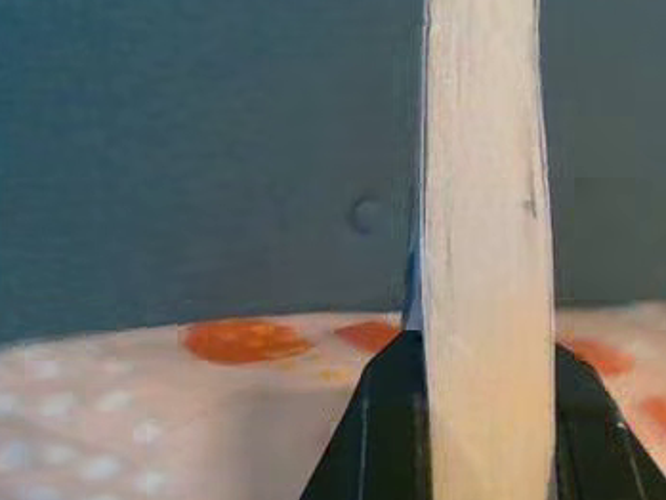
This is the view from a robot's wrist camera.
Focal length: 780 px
When pixel (218, 250) and pixel (573, 491) are compared by distance to the camera, the closer is pixel (573, 491).
Pixel (277, 88) has a depth from the camera of 0.418 m.
Looking through the camera, pixel (596, 489) is about 0.070 m away.
From where the picture was taken, pixel (65, 203) is about 0.378 m away.
The range from the camera to pixel (130, 119) is 0.382 m.
Pixel (327, 462) sits 0.074 m from the camera.
